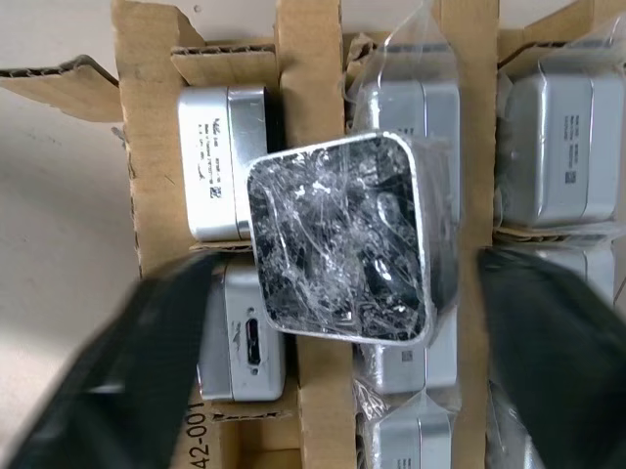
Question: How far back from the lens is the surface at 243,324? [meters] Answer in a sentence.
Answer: The camera is 0.091 meters from the surface at 243,324.

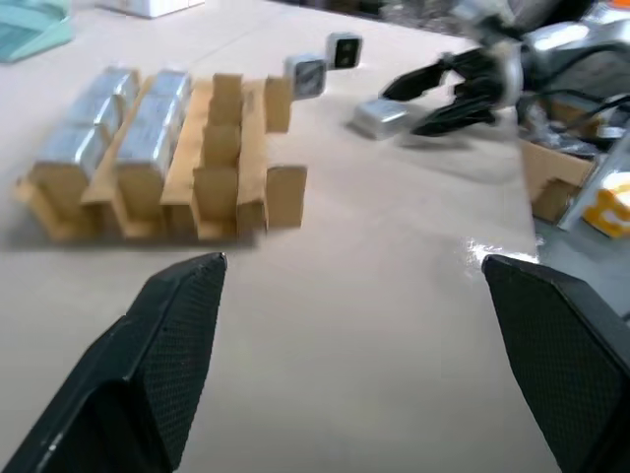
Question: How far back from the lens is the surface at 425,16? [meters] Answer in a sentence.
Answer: The camera is 0.893 meters from the surface at 425,16.

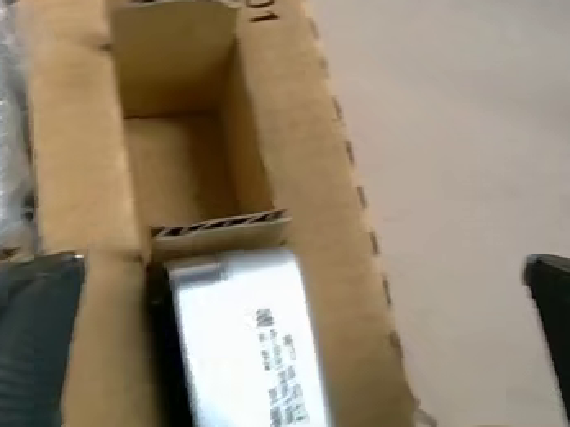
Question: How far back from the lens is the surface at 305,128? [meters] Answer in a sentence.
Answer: The camera is 0.126 meters from the surface at 305,128.

